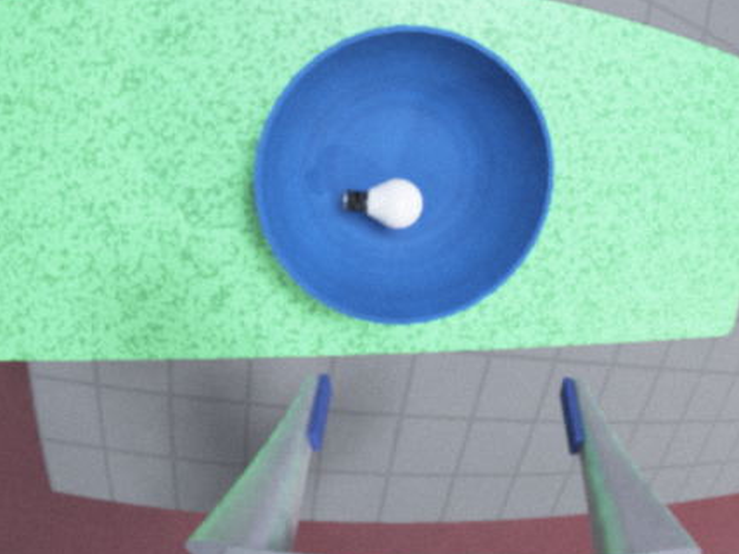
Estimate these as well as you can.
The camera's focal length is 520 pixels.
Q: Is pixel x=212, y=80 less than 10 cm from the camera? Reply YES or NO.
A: NO
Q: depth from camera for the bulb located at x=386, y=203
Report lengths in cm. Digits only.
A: 24.4
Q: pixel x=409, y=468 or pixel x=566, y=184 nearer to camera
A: pixel x=566, y=184
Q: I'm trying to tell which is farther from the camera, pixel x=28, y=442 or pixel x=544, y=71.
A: pixel x=28, y=442
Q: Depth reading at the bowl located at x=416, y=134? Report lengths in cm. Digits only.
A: 25.8
